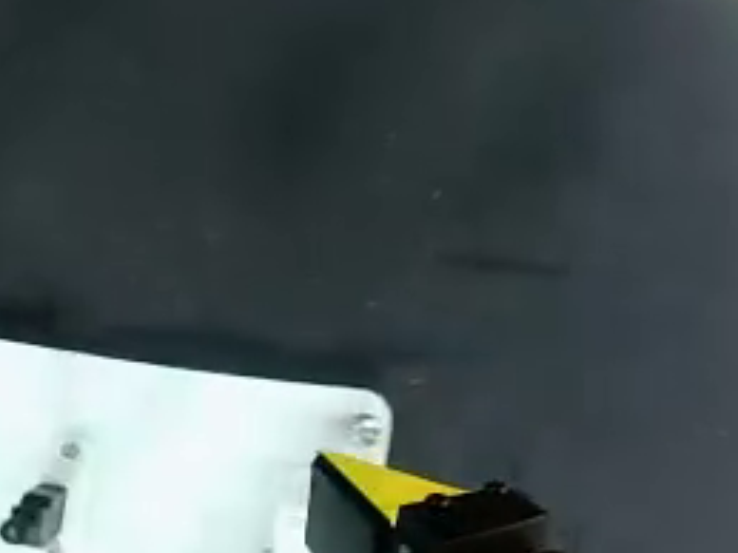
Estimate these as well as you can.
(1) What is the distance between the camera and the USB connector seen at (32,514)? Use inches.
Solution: 4.8 inches
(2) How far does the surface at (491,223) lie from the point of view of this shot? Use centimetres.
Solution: 20.7 centimetres
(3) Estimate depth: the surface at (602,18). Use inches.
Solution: 9.6 inches
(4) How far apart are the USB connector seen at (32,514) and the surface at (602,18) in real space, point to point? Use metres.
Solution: 0.285 metres
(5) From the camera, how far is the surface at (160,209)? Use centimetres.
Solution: 18.2 centimetres
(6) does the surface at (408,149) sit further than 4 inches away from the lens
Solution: yes
